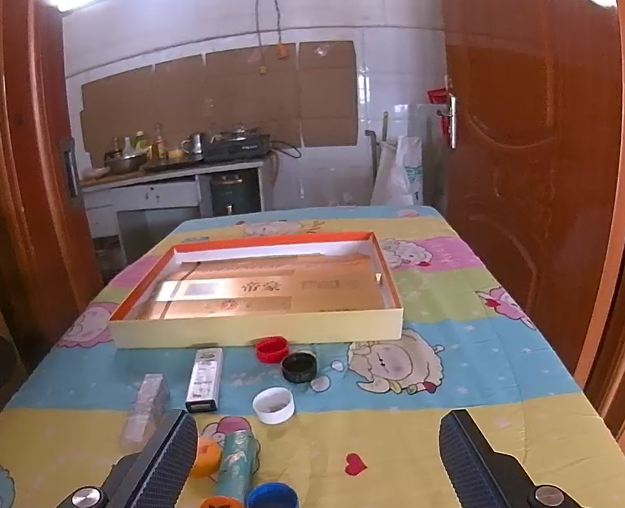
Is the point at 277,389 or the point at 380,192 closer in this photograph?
the point at 277,389

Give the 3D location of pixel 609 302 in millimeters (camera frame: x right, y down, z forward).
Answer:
(526, 67, 561)

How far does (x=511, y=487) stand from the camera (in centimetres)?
6.7

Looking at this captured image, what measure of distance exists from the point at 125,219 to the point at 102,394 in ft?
6.57

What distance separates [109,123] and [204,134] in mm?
685

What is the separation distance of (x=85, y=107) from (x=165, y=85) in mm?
606

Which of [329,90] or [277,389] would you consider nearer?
[277,389]

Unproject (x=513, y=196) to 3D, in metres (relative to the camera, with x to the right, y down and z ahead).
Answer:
(0.476, -0.150, 0.866)

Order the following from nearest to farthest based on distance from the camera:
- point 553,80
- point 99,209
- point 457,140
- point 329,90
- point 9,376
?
point 9,376 < point 553,80 < point 457,140 < point 99,209 < point 329,90

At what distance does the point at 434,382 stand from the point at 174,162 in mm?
2082

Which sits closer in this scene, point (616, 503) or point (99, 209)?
point (616, 503)

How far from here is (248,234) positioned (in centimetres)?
70.1

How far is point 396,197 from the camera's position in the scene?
1717mm

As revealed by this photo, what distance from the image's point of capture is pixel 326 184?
2411 mm

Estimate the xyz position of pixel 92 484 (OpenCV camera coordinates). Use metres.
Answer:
(-0.157, 0.154, 0.214)

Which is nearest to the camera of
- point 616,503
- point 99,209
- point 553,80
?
point 616,503

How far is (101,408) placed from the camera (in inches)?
11.51

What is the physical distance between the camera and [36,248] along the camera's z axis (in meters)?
0.41

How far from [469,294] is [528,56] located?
0.60 meters

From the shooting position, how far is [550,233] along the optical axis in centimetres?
71.3

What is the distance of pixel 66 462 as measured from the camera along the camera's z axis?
0.23 m

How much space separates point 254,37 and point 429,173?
132.3 centimetres

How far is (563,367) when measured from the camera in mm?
303
